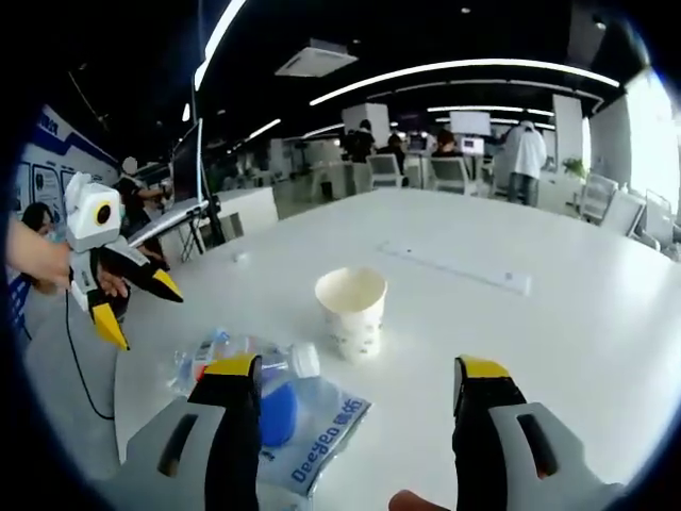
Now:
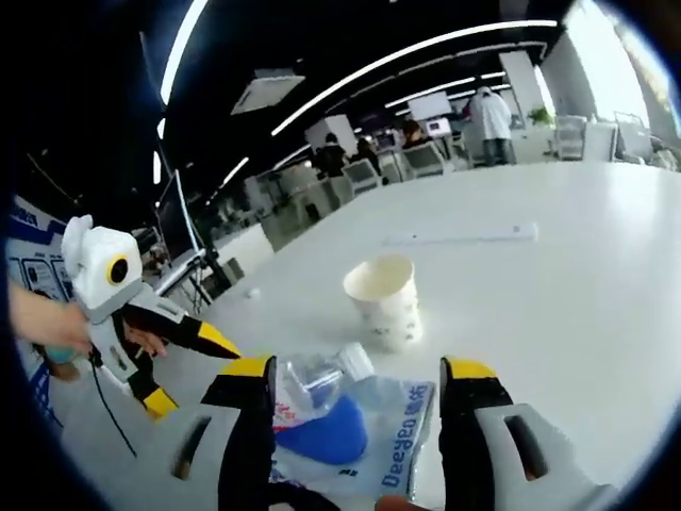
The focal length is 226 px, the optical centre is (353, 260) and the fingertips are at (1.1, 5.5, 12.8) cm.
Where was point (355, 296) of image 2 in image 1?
[322, 301]
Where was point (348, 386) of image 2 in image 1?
[292, 379]
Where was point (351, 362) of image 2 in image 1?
[299, 361]
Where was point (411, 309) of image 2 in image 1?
[372, 329]
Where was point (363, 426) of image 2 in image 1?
[294, 418]
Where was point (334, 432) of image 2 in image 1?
[268, 414]
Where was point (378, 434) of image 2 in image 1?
[303, 431]
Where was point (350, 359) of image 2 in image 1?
[298, 358]
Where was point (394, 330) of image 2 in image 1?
[350, 342]
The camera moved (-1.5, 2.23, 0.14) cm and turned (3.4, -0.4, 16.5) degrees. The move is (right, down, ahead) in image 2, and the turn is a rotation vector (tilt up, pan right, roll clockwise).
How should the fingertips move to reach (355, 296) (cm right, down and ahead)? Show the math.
Same point in image 1: (322, 301)
Lens distortion: small
Corrected for the turn = (322, 301) rotated by (-3.4, 0.4, -16.5) degrees = (338, 322)
Disparity in y = 322 - 296 = 26 px
Pixels from centre = 322 - 260 = 62 px
Depth = (focal length * move down - pixels from centre * move ahead) / disparity = (226 * 2.23 - 62 * 0.14) / 26 = (503.98 - 8.68) / 26 = 495.3 / 26 = 19.1 cm
Right of the camera = (x - centre x) * depth / focal length = (355 - 353) * 19.1 / 226 = 0.2 cm
Down from the camera = (y - centre y) * depth / focal length = (296 - 260) * 19.1 / 226 = 3.0 cm
Offset = (right, down, depth) - fingertips = (0.2, 3.0, 19.1) - (1.1, 5.5, 12.8) = (-0.9, -2.5, 6.3) cm
Would the fingertips close on that exact spot? no
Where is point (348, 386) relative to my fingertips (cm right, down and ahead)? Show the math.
Same point in image 1: (292, 379)
Lens distortion: too large to triangulate
Estimated depth ~ 18.5 cm
Right of the camera ~ -0.5 cm
Down from the camera ~ 11.7 cm
Offset = (right, down, depth) - fingertips = (-0.5, 11.7, 18.5) - (1.1, 5.5, 12.8) = (-1.6, 6.2, 5.7) cm
Would the fingertips close on that exact spot? no
